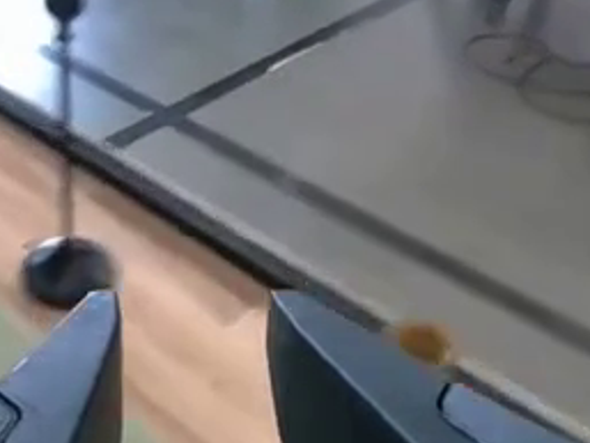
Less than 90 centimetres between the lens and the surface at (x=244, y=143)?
no
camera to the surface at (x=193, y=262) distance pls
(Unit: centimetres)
Approximately 56.3 centimetres.
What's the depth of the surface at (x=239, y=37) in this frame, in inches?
Its depth is about 110.4 inches.
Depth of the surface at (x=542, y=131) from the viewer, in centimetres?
Roughly 253.7 centimetres from the viewpoint.
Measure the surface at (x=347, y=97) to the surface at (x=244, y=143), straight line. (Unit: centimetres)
It's about 46.7 centimetres.
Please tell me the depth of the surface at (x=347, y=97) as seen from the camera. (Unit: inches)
Roughly 100.0 inches.
